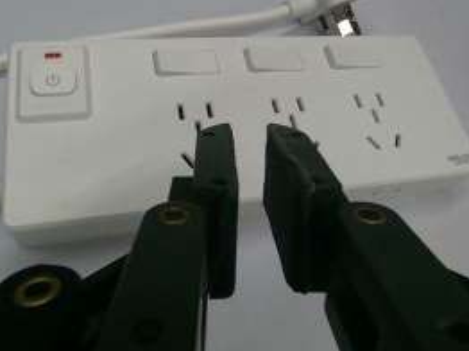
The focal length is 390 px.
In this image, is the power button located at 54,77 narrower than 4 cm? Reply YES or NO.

YES

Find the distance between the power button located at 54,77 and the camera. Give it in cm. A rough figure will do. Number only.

16

